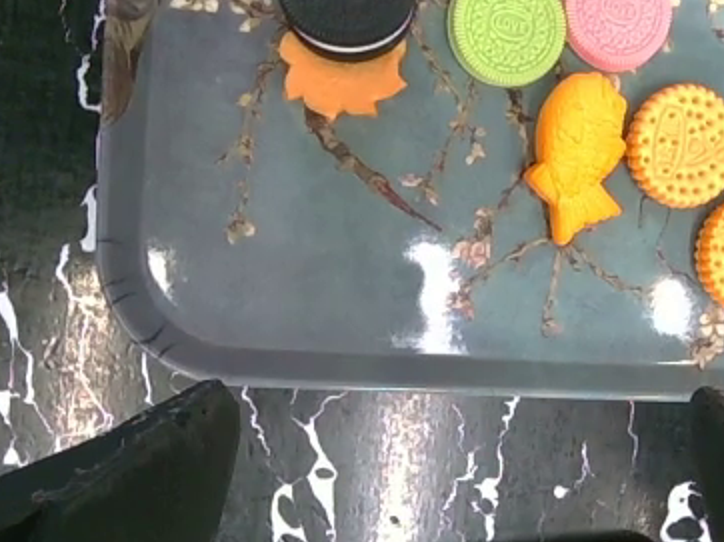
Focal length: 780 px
Operator: Should a planner that only sees the left half of the picture be able to grasp the round orange cookie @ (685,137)?
Robot: No
Operator: Turned upside down, would this picture show the round orange cookie on the gripper's left?
Robot: Yes
